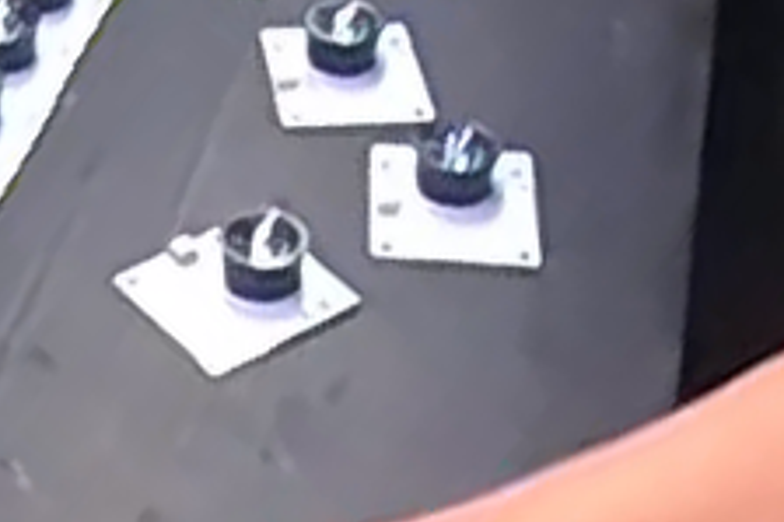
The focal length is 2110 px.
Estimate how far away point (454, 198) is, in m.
0.56
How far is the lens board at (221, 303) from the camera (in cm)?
54.1
